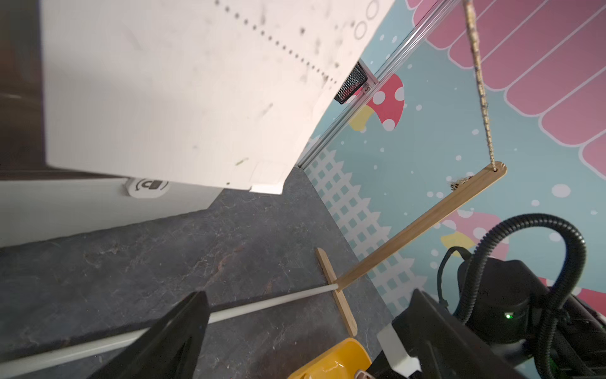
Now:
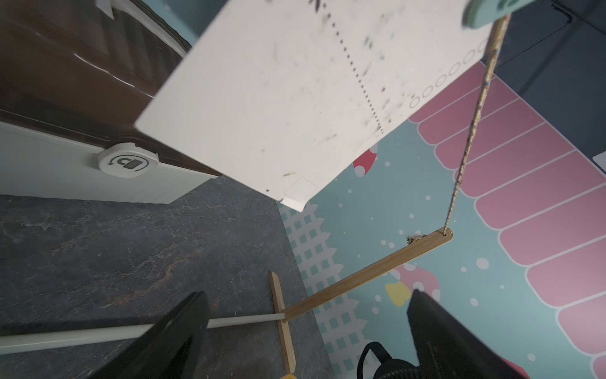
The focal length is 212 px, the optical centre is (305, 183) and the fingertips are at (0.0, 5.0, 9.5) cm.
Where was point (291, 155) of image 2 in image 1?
[228, 144]
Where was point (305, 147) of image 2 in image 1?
[240, 130]
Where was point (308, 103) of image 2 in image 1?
[212, 81]
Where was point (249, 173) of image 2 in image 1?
[195, 173]
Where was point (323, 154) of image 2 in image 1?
[268, 131]
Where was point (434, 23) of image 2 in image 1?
out of view
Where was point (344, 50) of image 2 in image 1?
[216, 4]
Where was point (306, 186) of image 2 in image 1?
[272, 167]
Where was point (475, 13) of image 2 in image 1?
out of view
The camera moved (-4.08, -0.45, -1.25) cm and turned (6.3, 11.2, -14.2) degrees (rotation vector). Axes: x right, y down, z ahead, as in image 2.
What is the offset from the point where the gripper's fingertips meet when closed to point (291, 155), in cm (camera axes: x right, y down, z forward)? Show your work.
Match in image 1: (228, 144)
Lens distortion: small
With the camera's turn undone = (228, 144) rotated by (-6.3, -11.2, 14.2) degrees = (190, 141)
Parallax in x = 190 - 291 = -101 px
Pixels from centre = 190 - 305 = -115 px
Depth = (focal length × move right - pixels from centre × move ahead) / parallax = (212 × (-4.08) - (-115) × (-1.25)) / (-101) = (-864.96 - 143.75) / (-101) = -1008.71 / (-101) = 10.0 cm
Right of the camera = (x - centre x) × depth / focal length = (291 - 305) × 10.0 / 212 = -0.7 cm
Down from the camera = (y - centre y) × depth / focal length = (155 - 183) × 10.0 / 212 = -1.3 cm
Offset = (right, down, depth) - fingertips = (-0.7, -1.3, 10.0) - (0.0, 5.0, 9.5) = (-0.7, -6.3, 0.5) cm
If I closed now, would that point be between the fingertips? no
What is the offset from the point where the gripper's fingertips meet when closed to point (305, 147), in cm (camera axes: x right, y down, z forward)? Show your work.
Match in image 1: (240, 130)
Lens distortion: small
With the camera's turn undone = (240, 130) rotated by (-6.3, -11.2, 14.2) degrees = (207, 131)
Parallax in x = 207 - 305 = -98 px
Pixels from centre = 207 - 305 = -98 px
Depth = (focal length × move right - pixels from centre × move ahead) / parallax = (212 × (-4.08) - (-98) × (-1.25)) / (-98) = (-864.96 - 122.5) / (-98) = -987.46 / (-98) = 10.1 cm
Right of the camera = (x - centre x) × depth / focal length = (305 - 305) × 10.1 / 212 = 0.0 cm
Down from the camera = (y - centre y) × depth / focal length = (147 - 183) × 10.1 / 212 = -1.7 cm
Offset = (right, down, depth) - fingertips = (0.0, -1.7, 10.1) - (0.0, 5.0, 9.5) = (0.0, -6.7, 0.6) cm
If I closed now, would that point be between the fingertips? no
